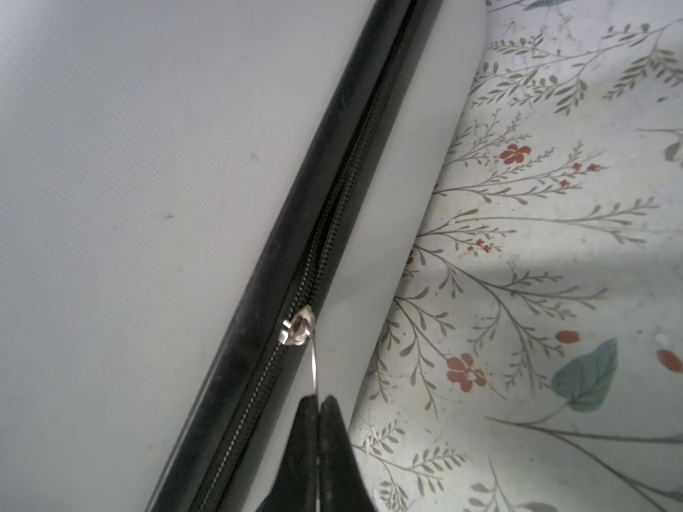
The camera depth at the zipper slider at x=298, y=330 is 9.8 cm.
Relative to the camera, the point at x=555, y=191 sits at a depth of 16.6 cm.
The distance of the point at x=531, y=353 from the zipper slider at x=298, y=330 is about 12.1 cm.
Looking through the camera, the point at x=473, y=376 is about 16.0 cm away.
